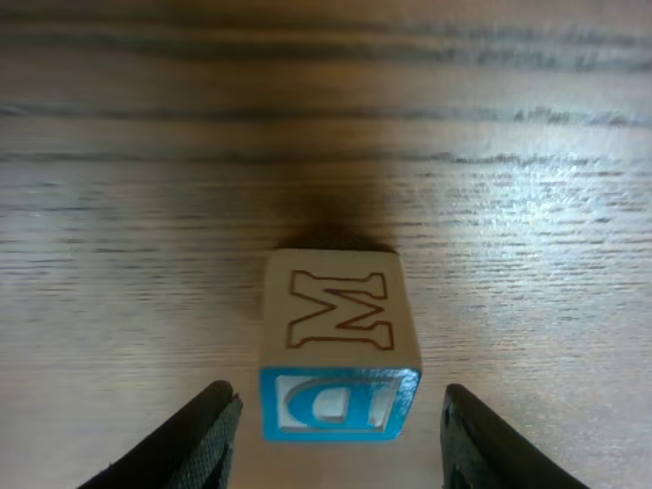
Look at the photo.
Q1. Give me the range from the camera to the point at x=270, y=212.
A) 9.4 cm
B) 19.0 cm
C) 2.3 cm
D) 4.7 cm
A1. A)

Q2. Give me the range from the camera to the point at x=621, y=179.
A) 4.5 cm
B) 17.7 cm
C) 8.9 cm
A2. C)

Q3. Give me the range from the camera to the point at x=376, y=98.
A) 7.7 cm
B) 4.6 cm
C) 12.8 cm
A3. A)

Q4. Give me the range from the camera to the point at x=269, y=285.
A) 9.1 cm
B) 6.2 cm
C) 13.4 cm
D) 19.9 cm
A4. A)

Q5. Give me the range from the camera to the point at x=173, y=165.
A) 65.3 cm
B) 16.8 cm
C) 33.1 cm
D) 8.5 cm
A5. D)

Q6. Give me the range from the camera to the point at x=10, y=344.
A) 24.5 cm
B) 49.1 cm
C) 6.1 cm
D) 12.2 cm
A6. D)

